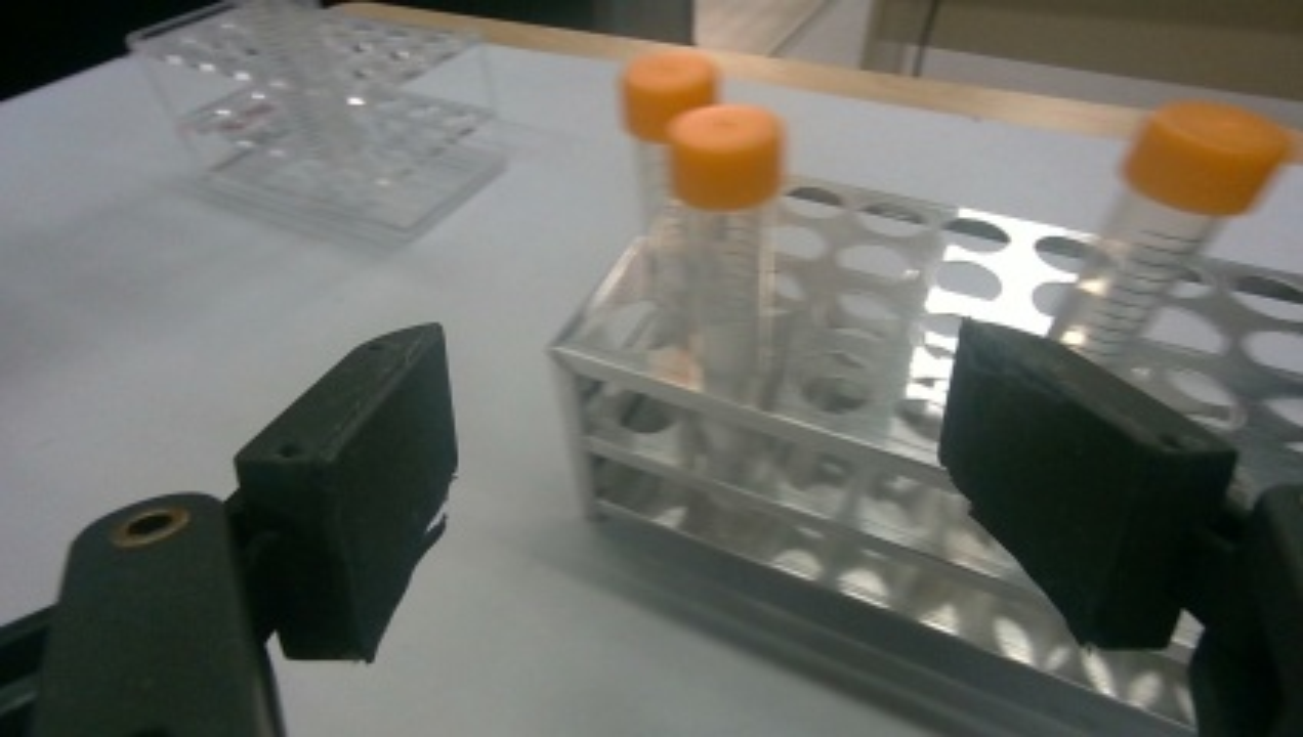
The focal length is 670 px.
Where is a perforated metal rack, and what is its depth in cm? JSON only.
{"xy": [840, 514], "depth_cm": 15.9}
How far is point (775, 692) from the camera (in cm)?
17.2
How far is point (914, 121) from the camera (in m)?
0.398
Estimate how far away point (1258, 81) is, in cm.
119.2
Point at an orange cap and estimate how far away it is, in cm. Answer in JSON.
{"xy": [1209, 152], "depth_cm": 10.5}
